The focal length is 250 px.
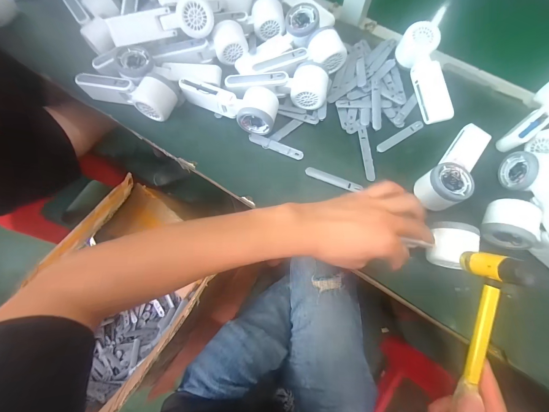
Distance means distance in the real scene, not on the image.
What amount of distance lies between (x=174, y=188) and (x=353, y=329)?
2.904 ft

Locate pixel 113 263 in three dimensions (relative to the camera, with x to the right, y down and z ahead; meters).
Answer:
(-0.154, 0.055, 0.243)

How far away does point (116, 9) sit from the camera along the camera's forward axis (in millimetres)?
453

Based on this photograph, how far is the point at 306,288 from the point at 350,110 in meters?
0.322

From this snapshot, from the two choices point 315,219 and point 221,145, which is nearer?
point 315,219

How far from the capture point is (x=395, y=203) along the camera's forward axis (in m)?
0.274

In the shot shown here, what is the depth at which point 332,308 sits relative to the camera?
1.440 feet

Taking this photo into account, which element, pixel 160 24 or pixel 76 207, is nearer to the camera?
pixel 160 24

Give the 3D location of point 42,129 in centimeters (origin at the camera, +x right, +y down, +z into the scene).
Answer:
(-49.2, -16.3, 53.4)

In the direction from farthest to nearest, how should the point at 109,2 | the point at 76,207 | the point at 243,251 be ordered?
the point at 76,207 > the point at 109,2 > the point at 243,251

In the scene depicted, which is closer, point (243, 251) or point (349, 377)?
point (243, 251)

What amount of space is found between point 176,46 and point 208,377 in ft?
1.796

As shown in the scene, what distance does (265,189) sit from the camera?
0.401 metres

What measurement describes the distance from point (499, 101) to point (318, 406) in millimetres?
589

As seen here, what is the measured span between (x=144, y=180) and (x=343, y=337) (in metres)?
0.952

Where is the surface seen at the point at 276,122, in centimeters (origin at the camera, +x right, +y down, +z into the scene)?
(0.3, -14.3, 43.0)

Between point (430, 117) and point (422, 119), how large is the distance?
1.2cm

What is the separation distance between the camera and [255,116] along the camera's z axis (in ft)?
1.262

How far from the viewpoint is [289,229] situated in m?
0.269

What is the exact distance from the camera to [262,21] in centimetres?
44.4

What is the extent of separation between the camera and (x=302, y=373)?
1.382 ft

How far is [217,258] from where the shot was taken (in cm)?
25.8

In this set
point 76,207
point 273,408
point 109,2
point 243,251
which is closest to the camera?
point 243,251
